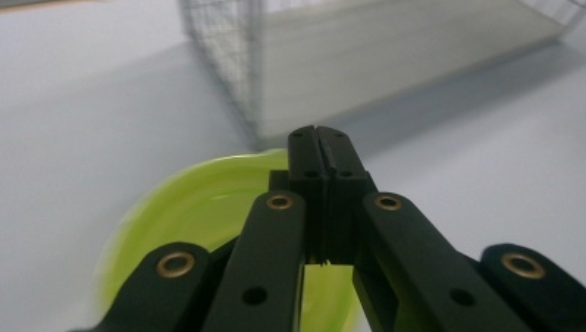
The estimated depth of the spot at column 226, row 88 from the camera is 277 millimetres.
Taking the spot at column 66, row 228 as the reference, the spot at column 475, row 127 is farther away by 84 millimetres.
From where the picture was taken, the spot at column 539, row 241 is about 220 millimetres away.
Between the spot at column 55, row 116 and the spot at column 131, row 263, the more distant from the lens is the spot at column 55, row 116.
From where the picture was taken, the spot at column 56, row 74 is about 274 millimetres away.
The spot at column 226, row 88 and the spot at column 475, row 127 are 222 millimetres apart.
